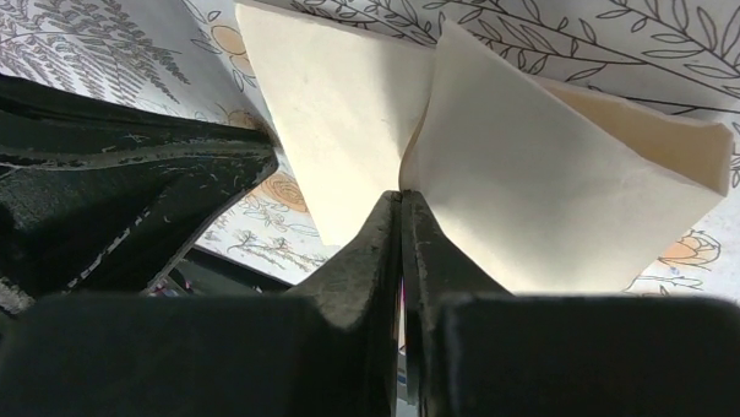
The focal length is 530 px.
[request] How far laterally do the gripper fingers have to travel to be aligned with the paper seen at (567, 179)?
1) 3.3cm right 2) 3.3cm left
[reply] 1)
